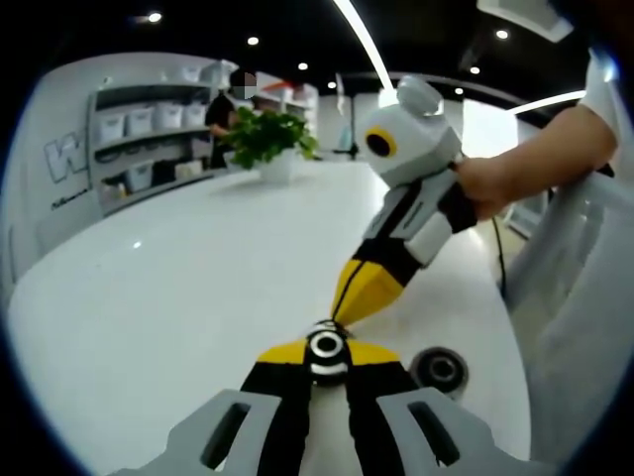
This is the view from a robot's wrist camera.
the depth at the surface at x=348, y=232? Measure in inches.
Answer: Approx. 13.0 in.
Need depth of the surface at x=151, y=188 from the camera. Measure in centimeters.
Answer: Approx. 144.5 cm.
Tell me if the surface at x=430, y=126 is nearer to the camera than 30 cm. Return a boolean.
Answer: True
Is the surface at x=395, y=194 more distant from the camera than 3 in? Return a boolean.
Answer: True
